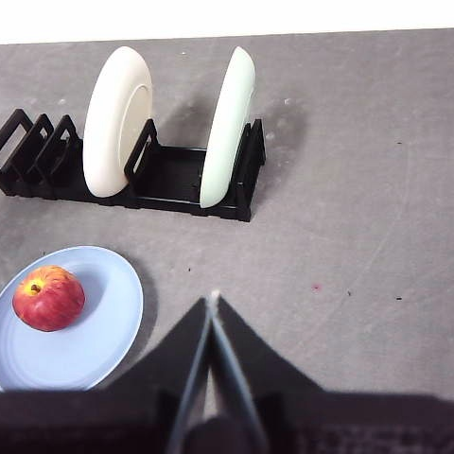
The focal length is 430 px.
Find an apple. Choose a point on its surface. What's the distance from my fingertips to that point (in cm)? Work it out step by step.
Where the fingertips would meet: at (212, 308), depth ≈ 13.4 cm
Apple: at (48, 300), depth ≈ 47.5 cm
Forward = object depth - fingertip depth = 47.5 - 13.4 = 34.1 cm
Right of the fingertips ≈ -18.2 cm
Down from the fingertips ≈ 5.7 cm
Straight-line distance = sqrt(forward^2 + right^2 + down^2) = sqrt(34.1^2 + (-18.2)^2 + 5.7^2) = 39.1 cm
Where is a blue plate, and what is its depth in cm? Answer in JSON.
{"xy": [74, 357], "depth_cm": 49.9}
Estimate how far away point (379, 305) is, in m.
0.482
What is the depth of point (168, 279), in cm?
55.0
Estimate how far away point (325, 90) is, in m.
0.703
